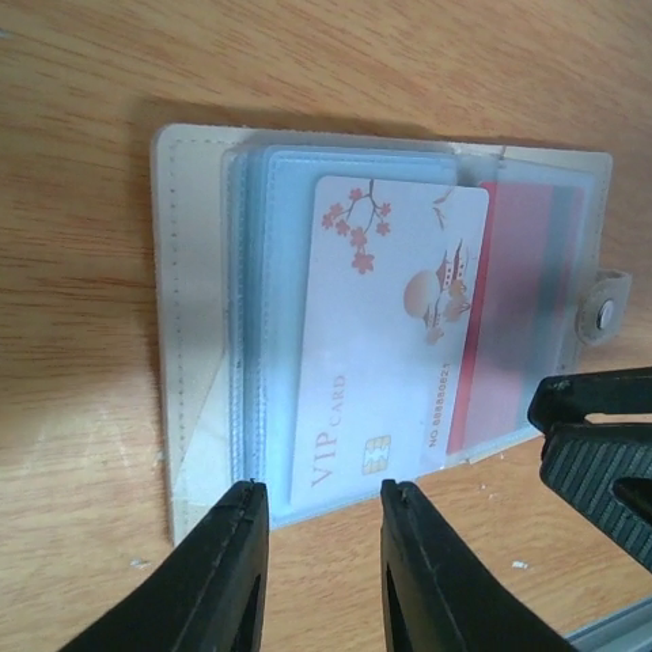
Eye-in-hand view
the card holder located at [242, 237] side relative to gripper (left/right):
Left.
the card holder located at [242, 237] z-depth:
4 in.
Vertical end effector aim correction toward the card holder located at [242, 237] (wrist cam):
Up.
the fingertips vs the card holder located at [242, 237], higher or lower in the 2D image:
Lower.
